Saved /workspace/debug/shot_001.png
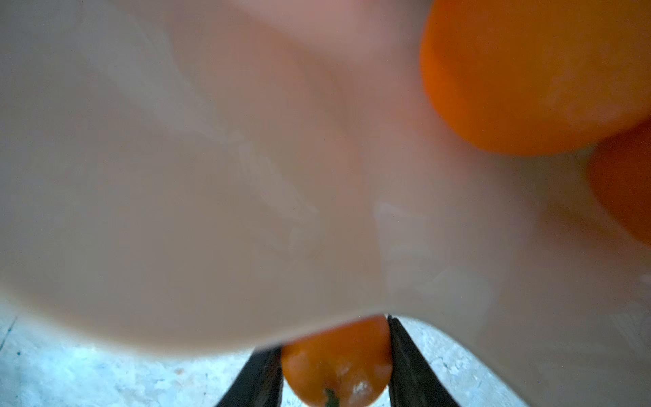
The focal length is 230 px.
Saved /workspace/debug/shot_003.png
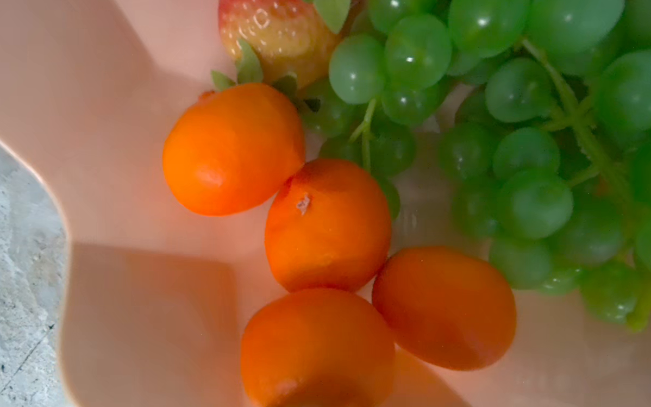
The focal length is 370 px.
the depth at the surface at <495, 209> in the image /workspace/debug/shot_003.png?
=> 0.111 m.
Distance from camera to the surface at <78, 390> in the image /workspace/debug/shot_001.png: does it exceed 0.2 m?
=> No.
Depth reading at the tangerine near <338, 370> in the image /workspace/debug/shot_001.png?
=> 0.072 m.
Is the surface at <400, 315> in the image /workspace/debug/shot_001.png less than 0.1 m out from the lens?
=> Yes.
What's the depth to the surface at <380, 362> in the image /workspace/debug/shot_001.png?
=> 0.075 m.
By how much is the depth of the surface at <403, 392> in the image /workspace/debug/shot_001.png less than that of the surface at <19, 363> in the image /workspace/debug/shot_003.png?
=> 0.085 m.
